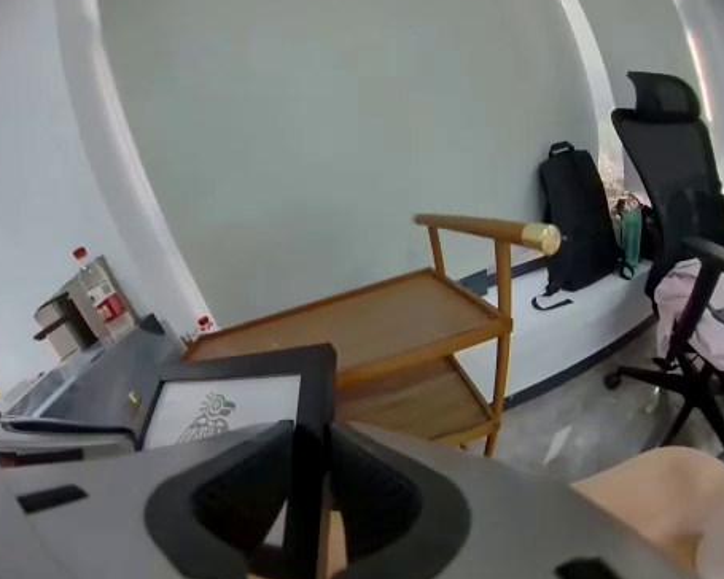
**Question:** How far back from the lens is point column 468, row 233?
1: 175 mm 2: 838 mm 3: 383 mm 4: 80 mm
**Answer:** 3

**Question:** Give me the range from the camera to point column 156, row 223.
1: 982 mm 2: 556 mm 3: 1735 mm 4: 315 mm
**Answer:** 2

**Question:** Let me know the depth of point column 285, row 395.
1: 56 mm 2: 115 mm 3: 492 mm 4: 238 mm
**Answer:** 2

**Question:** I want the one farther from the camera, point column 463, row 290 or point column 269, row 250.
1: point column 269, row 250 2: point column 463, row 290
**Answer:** 1

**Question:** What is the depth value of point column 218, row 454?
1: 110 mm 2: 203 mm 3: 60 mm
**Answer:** 3

